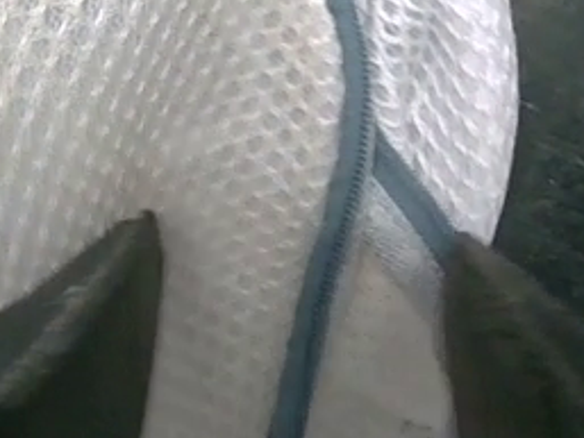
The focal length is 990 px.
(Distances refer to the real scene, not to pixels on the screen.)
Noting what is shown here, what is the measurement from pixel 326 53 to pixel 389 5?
1.2cm

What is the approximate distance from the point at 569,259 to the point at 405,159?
62mm

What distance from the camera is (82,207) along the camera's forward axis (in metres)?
0.14

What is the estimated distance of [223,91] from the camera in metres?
0.14

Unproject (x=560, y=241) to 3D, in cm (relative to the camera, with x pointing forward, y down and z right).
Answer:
(19.2, 0.4, 5.2)

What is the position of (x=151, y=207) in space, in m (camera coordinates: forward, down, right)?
(0.144, -0.002, -0.020)

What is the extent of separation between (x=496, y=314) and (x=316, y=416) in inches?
2.28

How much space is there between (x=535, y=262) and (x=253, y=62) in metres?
0.08

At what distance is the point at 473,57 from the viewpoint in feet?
0.47

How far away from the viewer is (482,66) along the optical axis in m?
0.14

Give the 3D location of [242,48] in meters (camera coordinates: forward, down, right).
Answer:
(0.139, -0.024, -0.007)

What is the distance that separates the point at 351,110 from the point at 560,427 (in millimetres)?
73

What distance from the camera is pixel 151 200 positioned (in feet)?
0.47

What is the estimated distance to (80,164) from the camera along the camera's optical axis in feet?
0.46

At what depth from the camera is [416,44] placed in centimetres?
14.2

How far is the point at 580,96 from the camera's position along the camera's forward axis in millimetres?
181

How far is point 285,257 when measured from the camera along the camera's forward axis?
0.15 metres

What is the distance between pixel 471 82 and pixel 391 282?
0.108ft
